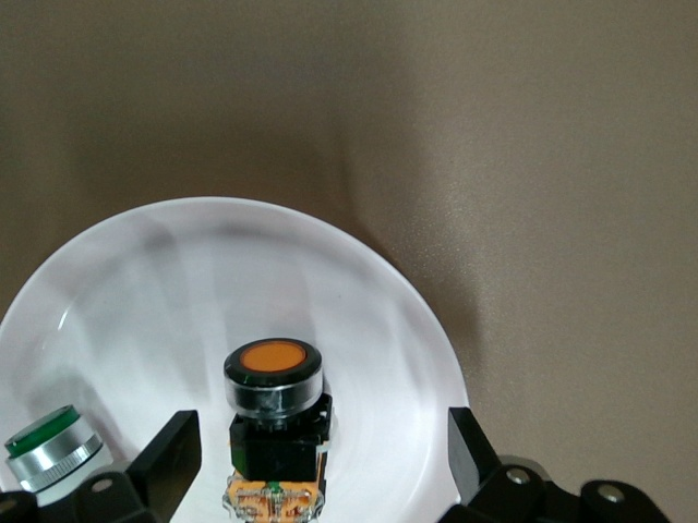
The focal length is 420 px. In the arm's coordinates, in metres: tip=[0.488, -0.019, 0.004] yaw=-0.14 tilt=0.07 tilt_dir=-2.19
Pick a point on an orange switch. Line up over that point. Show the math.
Orange switch: pixel (274, 421)
Going straight down, the gripper lands at: (323, 416)
Gap right in the picture ≈ -0.015 m
Gap up in the picture ≈ 0.009 m
Picture right, in the arm's axes = (cos(yaw), sin(yaw)) = (cos(-0.14), sin(-0.14)) = (0.990, -0.140)
Picture up, in the arm's axes = (-sin(yaw), cos(yaw)) = (0.140, 0.990)
Move = gap right · picture right + gap up · picture up = -0.015 · (0.990, -0.140) + 0.009 · (0.140, 0.990) = (-0.014, 0.011) m
New position = tip + move = (0.488, -0.019) + (-0.014, 0.011) = (0.474, -0.008) m
Distance to move = √((-0.014)² + 0.011²) = 0.018 m
Already lined up (within 0.02 m)? 0.018 < 0.02, so yes
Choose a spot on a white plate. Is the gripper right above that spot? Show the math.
White plate: pixel (360, 306)
Going straight down, the gripper lands at: (323, 416)
Gap right in the picture ≈ 0.014 m
Gap up in the picture ≈ 0.041 m
Picture right, in the arm's axes = (cos(yaw), sin(yaw)) = (cos(-0.14), sin(-0.14)) = (0.990, -0.140)
Picture up, in the arm's axes = (-sin(yaw), cos(yaw)) = (0.140, 0.990)
Move = gap right · picture right + gap up · picture up = 0.014 · (0.990, -0.140) + 0.041 · (0.140, 0.990) = (0.020, 0.039) m
New position = tip + move = (0.488, -0.019) + (0.020, 0.039) = (0.508, 0.020) m
Distance to move = √(0.020² + 0.039²) = 0.044 m
Lined up (within 0.02 m)? 0.044 ≥ 0.02, so no
